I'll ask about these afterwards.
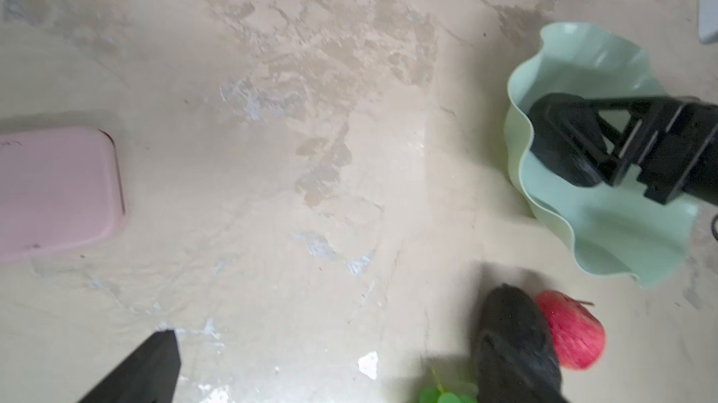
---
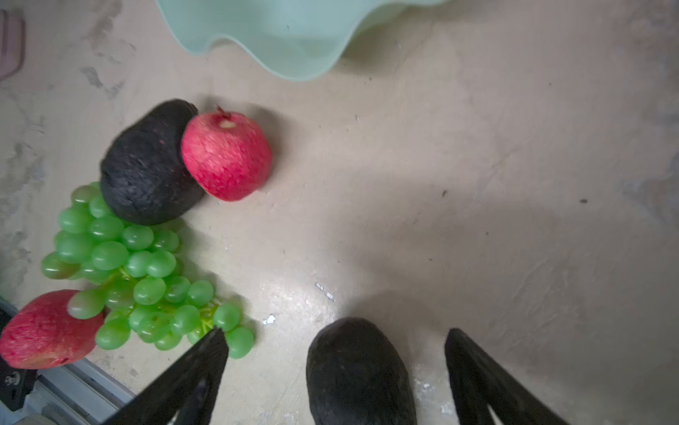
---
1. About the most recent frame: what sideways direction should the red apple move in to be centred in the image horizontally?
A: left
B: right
B
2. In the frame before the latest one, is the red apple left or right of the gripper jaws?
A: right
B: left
A
